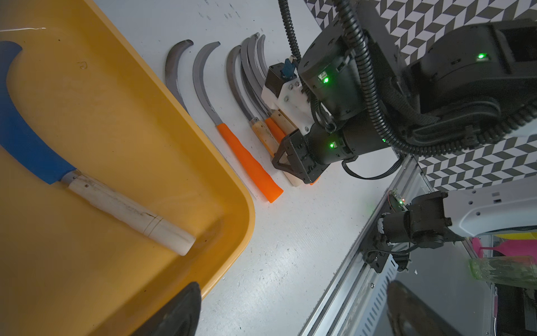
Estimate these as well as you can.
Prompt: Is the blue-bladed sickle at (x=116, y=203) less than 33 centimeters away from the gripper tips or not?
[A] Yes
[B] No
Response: A

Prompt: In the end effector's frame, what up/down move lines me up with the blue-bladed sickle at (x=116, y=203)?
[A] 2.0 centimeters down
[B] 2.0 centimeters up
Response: A

